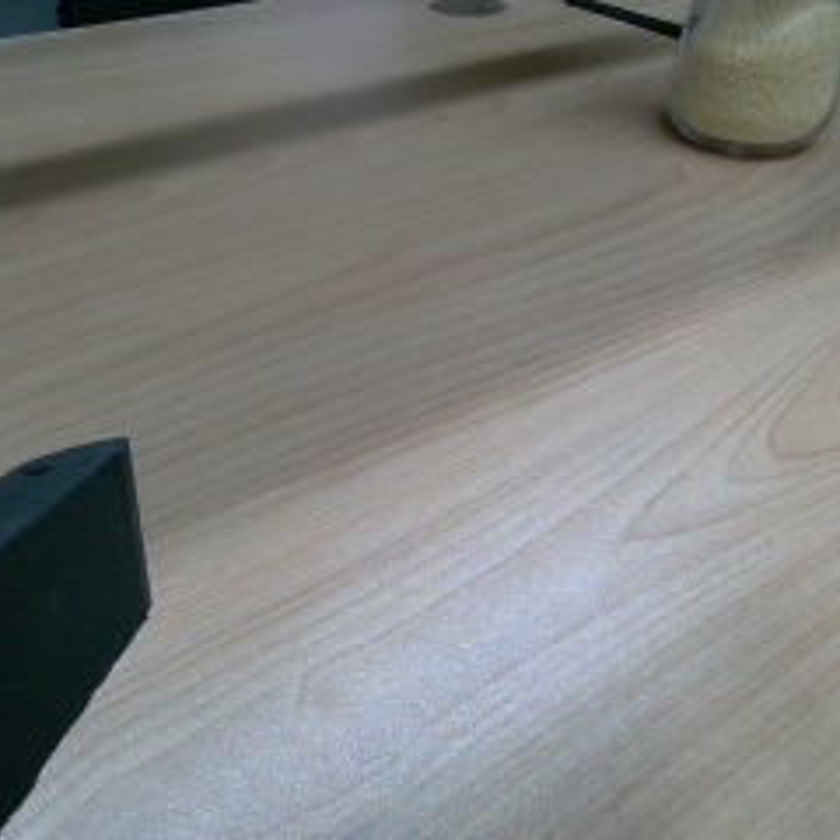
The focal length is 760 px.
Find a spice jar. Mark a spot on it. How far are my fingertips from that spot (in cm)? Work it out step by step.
Where the fingertips would meet: at (498, 471), depth ≈ 11.4 cm
Spice jar: at (761, 54), depth ≈ 39.7 cm
Ahead = object depth − fingertip depth = 39.7 − 11.4 = 28.3 cm
Right of the fingertips ≈ 16.3 cm
Down from the fingertips ≈ -20.0 cm
Distance = √(ahead² + right² + down²) = √(28.3² + 16.3² + (-20.0)²) = 38.3 cm
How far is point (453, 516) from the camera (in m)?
0.231
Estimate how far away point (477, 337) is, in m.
0.302
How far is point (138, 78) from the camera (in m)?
0.525
